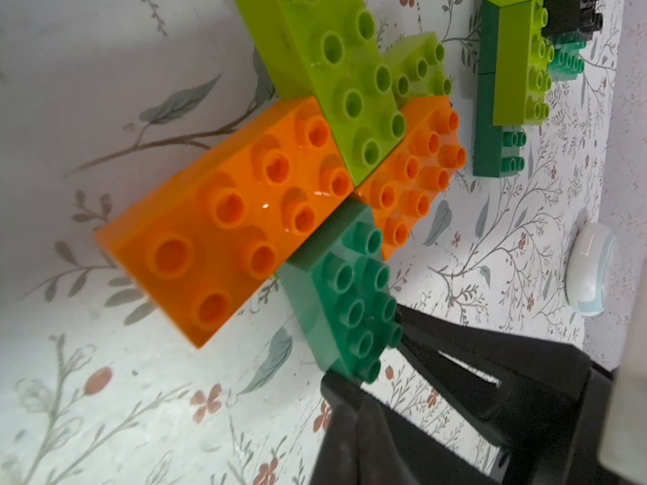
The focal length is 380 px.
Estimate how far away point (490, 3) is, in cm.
22.4
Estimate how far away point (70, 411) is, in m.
0.10
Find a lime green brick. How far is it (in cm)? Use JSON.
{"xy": [310, 21], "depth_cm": 10.5}
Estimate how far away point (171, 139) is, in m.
0.11
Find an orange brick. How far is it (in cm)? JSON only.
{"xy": [201, 242], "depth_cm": 8.9}
